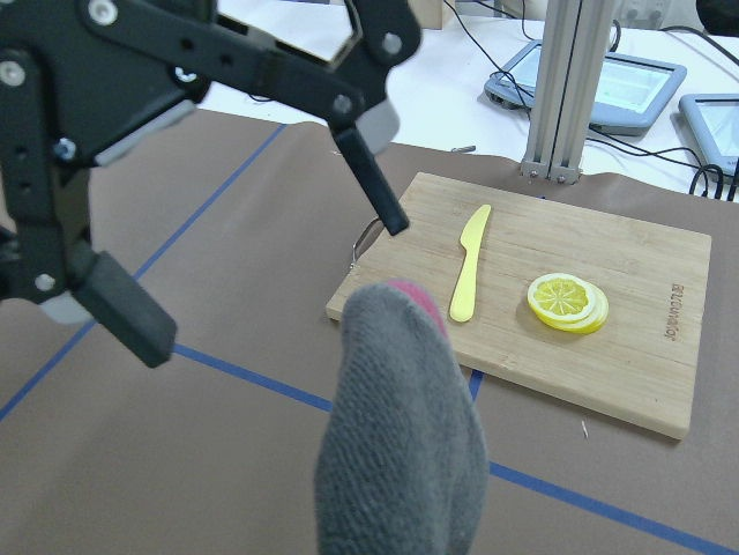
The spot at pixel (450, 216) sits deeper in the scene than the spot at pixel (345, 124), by 42.7 cm.
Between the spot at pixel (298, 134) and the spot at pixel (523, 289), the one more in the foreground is the spot at pixel (523, 289).
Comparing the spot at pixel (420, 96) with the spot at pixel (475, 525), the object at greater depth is the spot at pixel (420, 96).
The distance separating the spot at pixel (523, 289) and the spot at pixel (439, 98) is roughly 61.0 cm.
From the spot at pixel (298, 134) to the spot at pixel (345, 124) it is 63.4 cm.
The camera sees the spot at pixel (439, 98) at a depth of 102.1 cm.
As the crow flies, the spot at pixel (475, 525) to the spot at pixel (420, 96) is 96.0 cm.
